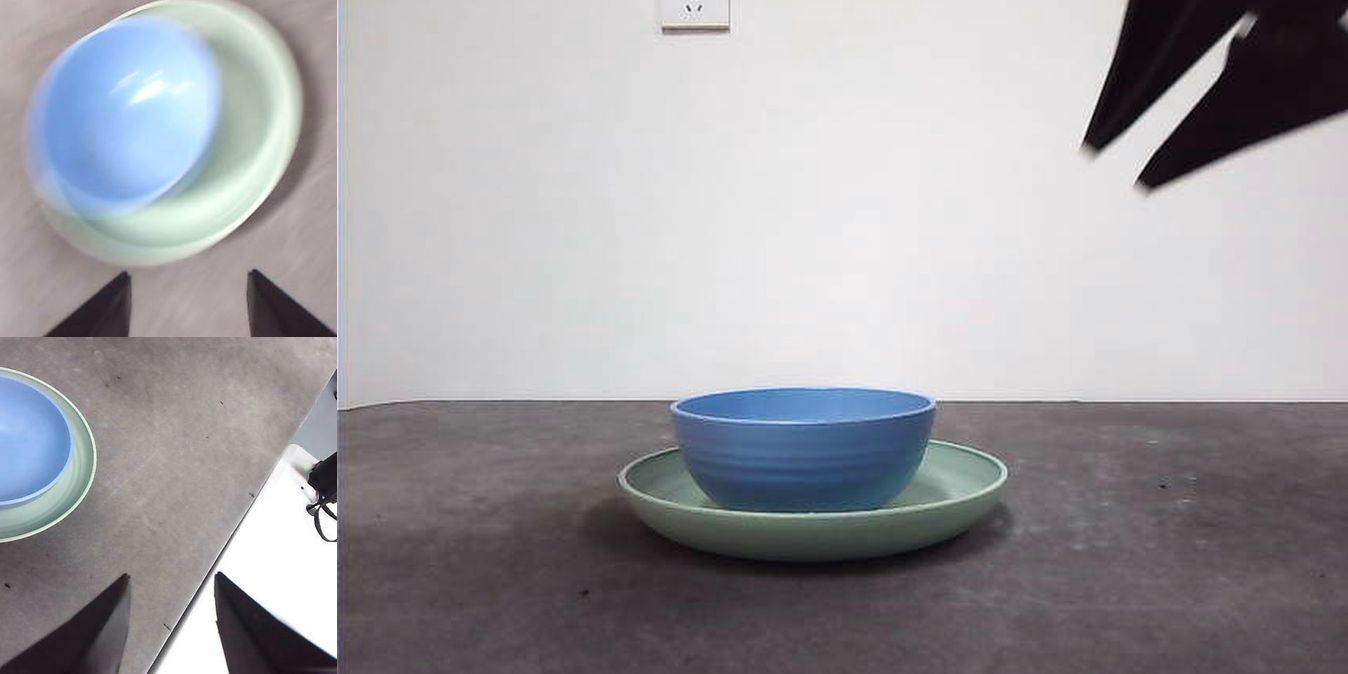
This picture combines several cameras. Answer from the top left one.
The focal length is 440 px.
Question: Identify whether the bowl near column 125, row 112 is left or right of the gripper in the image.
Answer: left

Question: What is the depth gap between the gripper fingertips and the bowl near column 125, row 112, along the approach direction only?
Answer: 9.1 in

